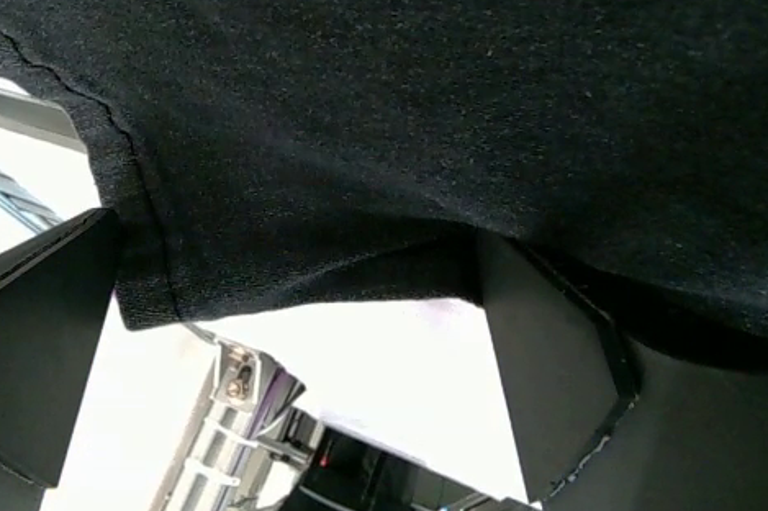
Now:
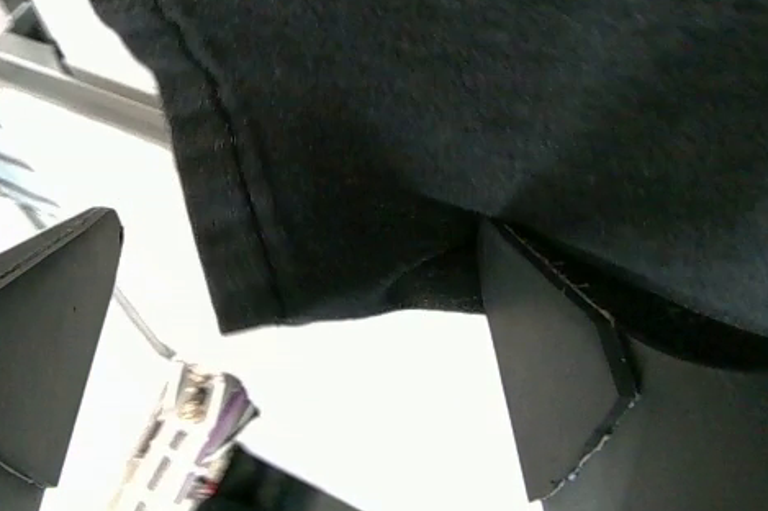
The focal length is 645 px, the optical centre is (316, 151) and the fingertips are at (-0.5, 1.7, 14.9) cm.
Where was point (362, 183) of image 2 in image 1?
[262, 192]
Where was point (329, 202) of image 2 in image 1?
[227, 211]
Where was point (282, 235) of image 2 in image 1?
[180, 241]
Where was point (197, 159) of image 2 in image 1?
[107, 174]
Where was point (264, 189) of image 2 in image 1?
[164, 200]
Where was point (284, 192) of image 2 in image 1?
[182, 203]
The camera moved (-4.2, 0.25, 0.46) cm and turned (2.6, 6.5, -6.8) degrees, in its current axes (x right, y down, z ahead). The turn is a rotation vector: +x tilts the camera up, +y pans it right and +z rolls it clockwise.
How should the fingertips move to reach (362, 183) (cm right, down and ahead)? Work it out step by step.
Match in image 1: (262, 192)
Lens distortion: small
Without the rotation = (262, 192) rotated by (-2.6, -6.5, 6.8) degrees = (181, 211)
Disparity in x = 181 - 362 = -181 px
Pixels from centre = 181 - 316 = -135 px
Depth = (focal length * move right - pixels from centre * move ahead) / disparity = (645 * (-4.2) - (-135) * 0.46) / (-181) = (-2709 - (-62.1)) / (-181) = -2646.9 / (-181) = 14.6 cm
Right of the camera = (x - centre x) * depth / focal length = (362 - 316) * 14.6 / 645 = 1.0 cm
Down from the camera = (y - centre y) * depth / focal length = (183 - 151) * 14.6 / 645 = 0.7 cm
Offset = (right, down, depth) - fingertips = (1.0, 0.7, 14.6) - (-0.5, 1.7, 14.9) = (1.5, -1.0, -0.3) cm
Between the fingers? maybe
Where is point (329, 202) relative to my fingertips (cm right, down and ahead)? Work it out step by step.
Match in image 1: (227, 211)
Lens distortion: small
Without the rotation = (227, 211) rotated by (-2.6, -6.5, 6.8) degrees = (142, 227)
Disparity in x = 142 - 329 = -187 px
Pixels from centre = 142 - 316 = -174 px
Depth = (focal length * move right - pixels from centre * move ahead) / disparity = (645 * (-4.2) - (-174) * 0.46) / (-187) = (-2709 - (-80.04)) / (-187) = -2628.96 / (-187) = 14.1 cm
Right of the camera = (x - centre x) * depth / focal length = (329 - 316) * 14.1 / 645 = 0.3 cm
Down from the camera = (y - centre y) * depth / focal length = (202 - 151) * 14.1 / 645 = 1.1 cm
Offset = (right, down, depth) - fingertips = (0.3, 1.1, 14.1) - (-0.5, 1.7, 14.9) = (0.8, -0.6, -0.8) cm
Between the fingers? maybe
